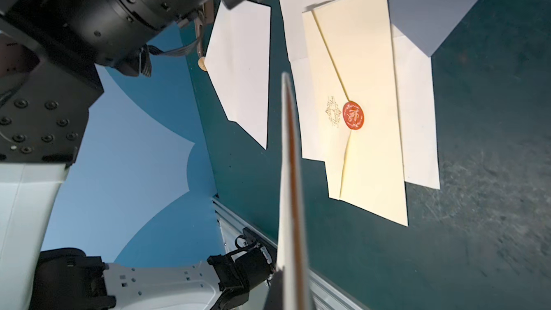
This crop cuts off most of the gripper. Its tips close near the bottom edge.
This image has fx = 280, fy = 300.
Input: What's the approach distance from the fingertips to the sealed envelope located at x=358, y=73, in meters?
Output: Approximately 0.215 m.
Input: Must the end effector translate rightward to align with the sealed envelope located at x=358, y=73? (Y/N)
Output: Y
